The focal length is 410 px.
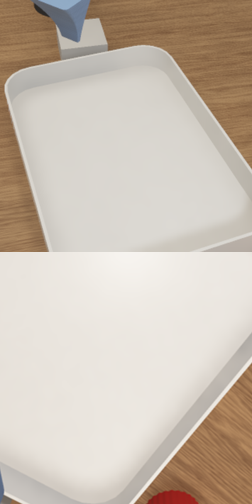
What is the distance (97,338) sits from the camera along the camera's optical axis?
0.332 meters

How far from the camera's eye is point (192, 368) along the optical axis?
13.34 inches

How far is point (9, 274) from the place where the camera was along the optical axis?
31.7 cm

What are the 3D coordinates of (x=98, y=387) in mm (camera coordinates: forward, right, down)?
(348, -22, 8)

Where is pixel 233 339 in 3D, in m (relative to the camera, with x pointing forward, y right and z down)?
(0.328, 0.087, -0.031)

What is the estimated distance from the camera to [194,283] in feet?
1.027

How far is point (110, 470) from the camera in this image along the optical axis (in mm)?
379

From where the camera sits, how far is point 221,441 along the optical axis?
1.204 ft

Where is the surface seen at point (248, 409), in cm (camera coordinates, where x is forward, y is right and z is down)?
(35.4, 10.8, 2.7)

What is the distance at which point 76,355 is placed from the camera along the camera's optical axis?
0.338 meters

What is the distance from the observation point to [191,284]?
1.028ft

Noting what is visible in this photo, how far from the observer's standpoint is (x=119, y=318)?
1.069 ft
